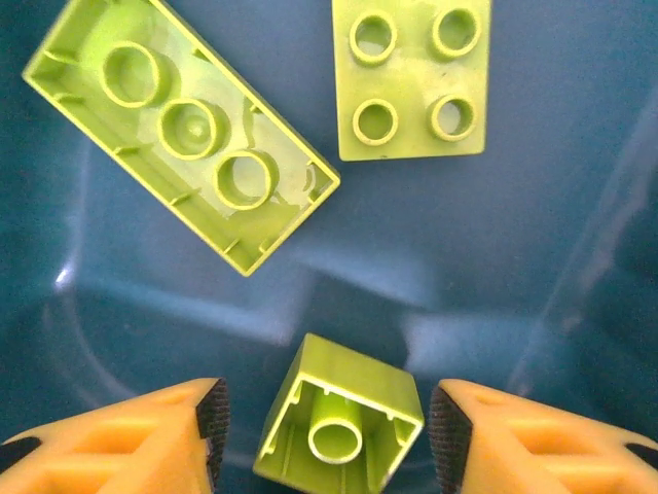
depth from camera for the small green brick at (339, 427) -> 10.2 centimetres
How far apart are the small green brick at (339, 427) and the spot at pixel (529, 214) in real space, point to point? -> 7.1 centimetres
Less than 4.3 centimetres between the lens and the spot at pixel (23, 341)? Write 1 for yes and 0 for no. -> 0
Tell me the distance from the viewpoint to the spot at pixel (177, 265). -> 10.8 centimetres
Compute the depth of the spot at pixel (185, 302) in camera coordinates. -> 11.2 centimetres
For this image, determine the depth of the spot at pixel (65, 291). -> 11.0 centimetres
